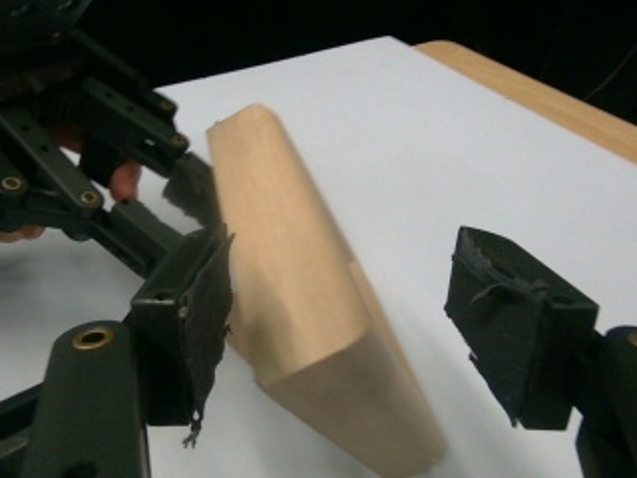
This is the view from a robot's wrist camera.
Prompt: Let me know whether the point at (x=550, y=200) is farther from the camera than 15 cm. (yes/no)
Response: yes

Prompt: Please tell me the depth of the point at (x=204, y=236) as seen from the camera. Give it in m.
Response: approximately 0.088 m

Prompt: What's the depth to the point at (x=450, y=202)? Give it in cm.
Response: approximately 32.2 cm

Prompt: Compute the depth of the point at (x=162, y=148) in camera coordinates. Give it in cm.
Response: approximately 17.7 cm

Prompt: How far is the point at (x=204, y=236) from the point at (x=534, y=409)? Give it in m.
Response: approximately 0.069 m

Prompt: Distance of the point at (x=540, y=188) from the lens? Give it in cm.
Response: approximately 33.4 cm

